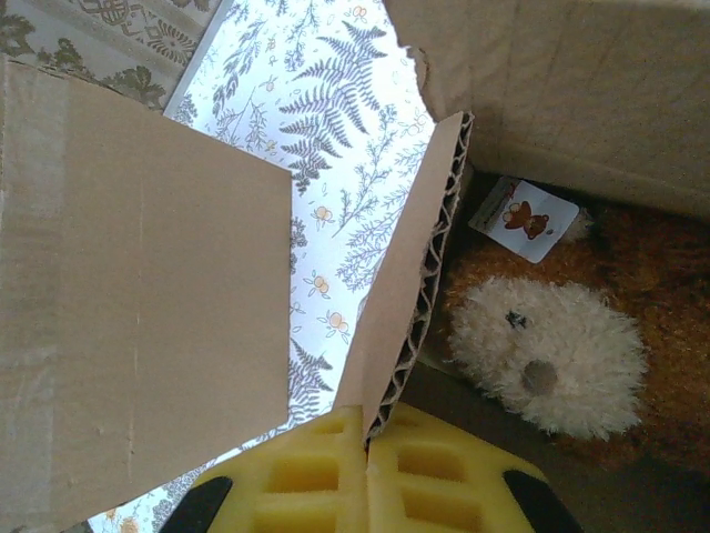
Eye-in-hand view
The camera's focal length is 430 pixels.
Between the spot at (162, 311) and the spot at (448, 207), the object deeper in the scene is the spot at (162, 311).
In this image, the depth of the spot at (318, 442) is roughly 2.9 inches.
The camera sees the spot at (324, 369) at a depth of 14.8 inches.
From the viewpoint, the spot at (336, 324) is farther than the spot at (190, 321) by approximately 3.5 inches.
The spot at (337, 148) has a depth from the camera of 15.0 inches.
